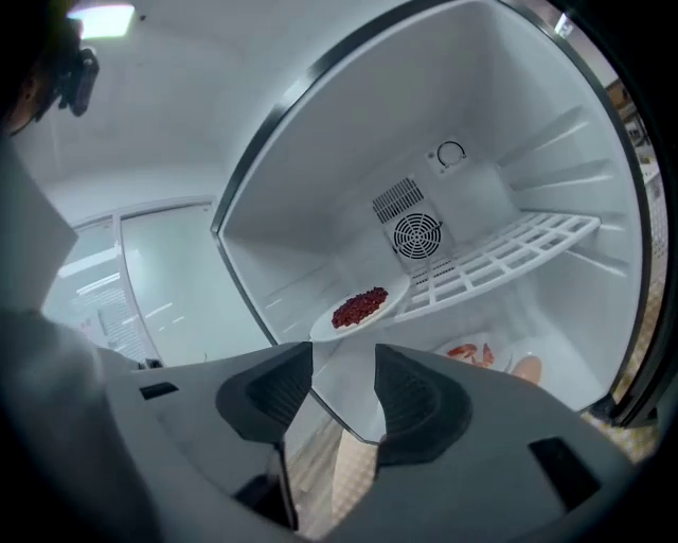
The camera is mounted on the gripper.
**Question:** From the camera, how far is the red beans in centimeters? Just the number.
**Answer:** 20.3

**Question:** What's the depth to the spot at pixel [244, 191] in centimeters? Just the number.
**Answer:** 14.6

